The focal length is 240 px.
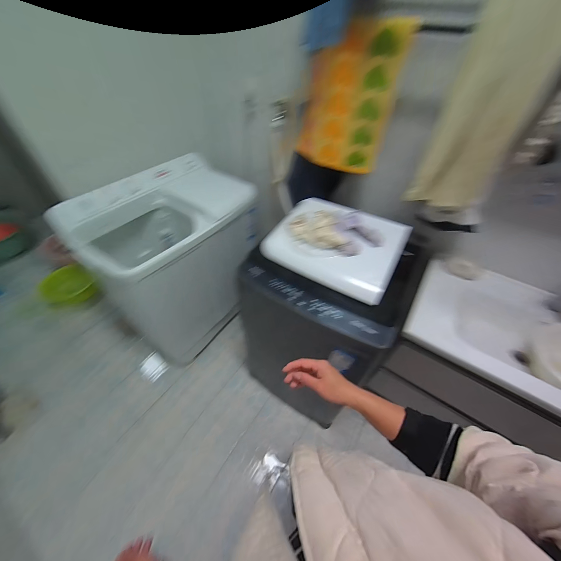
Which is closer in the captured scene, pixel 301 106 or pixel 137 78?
pixel 301 106

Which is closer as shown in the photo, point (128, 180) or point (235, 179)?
point (128, 180)

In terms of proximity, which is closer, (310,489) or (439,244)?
(310,489)

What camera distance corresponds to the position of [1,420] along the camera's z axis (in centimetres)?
112.8

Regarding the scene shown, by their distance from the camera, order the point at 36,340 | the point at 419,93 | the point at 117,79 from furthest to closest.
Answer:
the point at 36,340 → the point at 117,79 → the point at 419,93

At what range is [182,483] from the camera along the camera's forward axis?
106.2 cm

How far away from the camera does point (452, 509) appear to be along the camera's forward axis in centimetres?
19.8

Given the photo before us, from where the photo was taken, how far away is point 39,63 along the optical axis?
76.9 cm

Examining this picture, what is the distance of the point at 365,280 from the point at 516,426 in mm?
627

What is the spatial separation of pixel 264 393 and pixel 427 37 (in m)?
1.482

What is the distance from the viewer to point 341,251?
0.748 m

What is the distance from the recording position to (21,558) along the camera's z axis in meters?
0.834

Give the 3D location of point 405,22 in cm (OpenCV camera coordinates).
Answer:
(29.6, -60.9, 57.2)

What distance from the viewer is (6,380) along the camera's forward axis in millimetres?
1258

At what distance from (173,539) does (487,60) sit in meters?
1.745

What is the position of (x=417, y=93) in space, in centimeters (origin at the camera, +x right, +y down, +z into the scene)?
(36.1, -48.9, 63.5)

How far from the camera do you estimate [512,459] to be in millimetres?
274

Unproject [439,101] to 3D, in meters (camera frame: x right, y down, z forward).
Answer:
(0.395, -0.444, 0.603)

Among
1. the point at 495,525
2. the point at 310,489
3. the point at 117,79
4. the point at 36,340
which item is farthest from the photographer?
the point at 36,340

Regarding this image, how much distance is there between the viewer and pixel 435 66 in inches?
22.59

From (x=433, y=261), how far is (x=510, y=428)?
57.7 cm

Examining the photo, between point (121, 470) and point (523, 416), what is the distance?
152.3 cm

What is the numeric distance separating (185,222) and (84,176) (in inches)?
16.97
